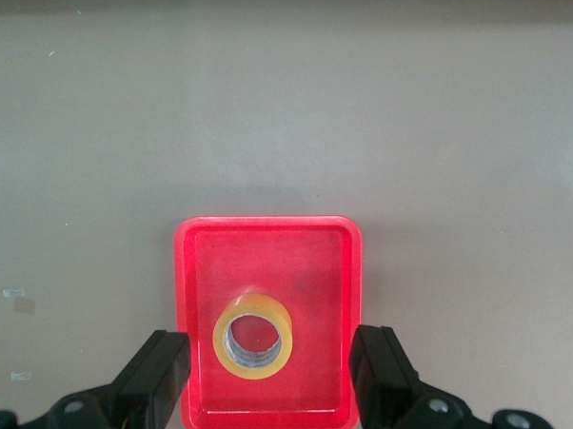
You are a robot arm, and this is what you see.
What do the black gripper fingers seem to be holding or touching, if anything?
The fingers are on either side of the red tray, seemingly about to grip it or already touching its sides.
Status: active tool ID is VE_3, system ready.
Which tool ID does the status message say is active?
VE_3
Compute the depth of the tape at (253,336) in camera coordinates. No need to be exact.
56 cm
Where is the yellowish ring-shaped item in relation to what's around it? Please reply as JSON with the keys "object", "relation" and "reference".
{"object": "roll of tape", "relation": "in", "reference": "red tray"}
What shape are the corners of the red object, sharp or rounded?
Its corners are rounded.
